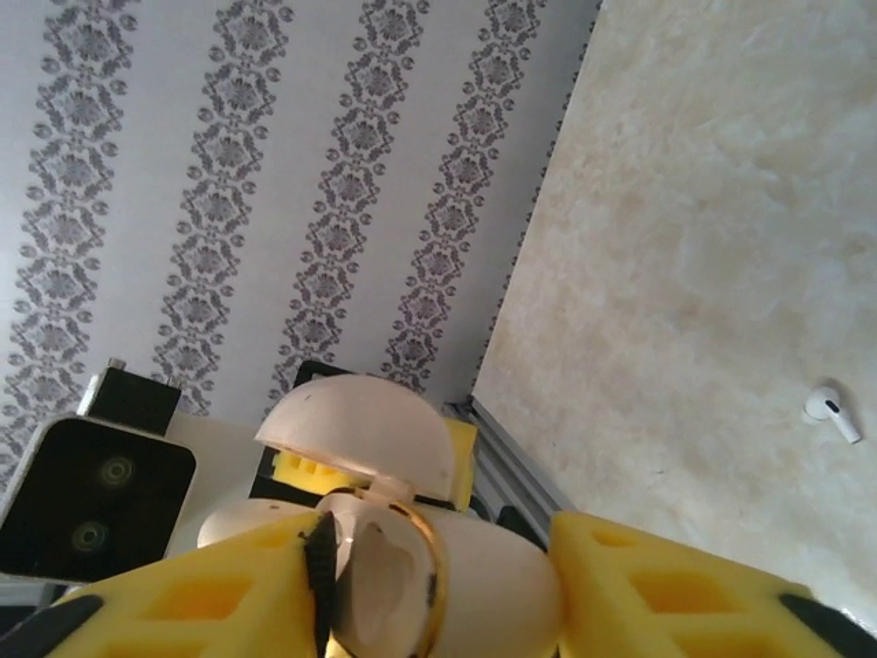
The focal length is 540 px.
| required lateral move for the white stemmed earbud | right |
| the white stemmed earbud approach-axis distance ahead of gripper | 17.8 cm |
